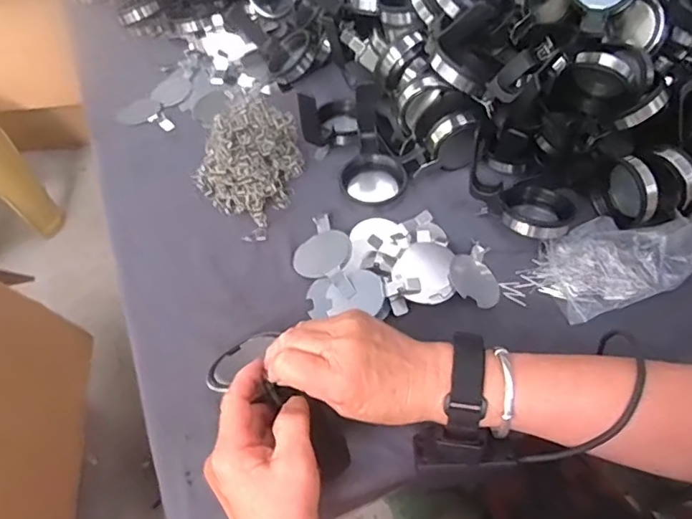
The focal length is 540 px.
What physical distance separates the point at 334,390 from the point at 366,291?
6.22 inches

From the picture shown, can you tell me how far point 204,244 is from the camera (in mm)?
552

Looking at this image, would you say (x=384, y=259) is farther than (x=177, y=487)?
Yes

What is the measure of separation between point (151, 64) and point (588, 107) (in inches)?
22.58

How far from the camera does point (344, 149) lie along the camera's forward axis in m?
0.62

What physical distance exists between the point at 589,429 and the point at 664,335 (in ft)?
2.63

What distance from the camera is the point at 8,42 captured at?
1271mm

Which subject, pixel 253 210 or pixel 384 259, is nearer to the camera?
pixel 384 259

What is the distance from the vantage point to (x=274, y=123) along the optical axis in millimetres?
566

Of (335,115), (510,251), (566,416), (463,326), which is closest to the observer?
(566,416)

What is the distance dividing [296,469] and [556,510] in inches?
10.37

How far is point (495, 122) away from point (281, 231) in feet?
0.85

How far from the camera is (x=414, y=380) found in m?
0.36

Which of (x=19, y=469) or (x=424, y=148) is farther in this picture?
(x=19, y=469)

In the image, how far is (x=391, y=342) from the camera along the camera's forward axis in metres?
0.37

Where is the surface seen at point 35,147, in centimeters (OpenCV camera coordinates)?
(-85.6, -31.0, 152.5)

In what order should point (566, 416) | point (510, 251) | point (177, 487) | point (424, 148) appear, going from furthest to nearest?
point (424, 148)
point (510, 251)
point (177, 487)
point (566, 416)

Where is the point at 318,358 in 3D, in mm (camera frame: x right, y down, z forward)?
(-17, 63, 345)

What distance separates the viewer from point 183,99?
703mm

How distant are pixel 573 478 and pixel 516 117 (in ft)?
1.14

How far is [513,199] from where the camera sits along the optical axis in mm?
556

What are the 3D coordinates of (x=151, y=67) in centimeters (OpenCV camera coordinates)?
(-26.7, -26.5, 75.5)

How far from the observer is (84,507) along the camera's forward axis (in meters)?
0.86
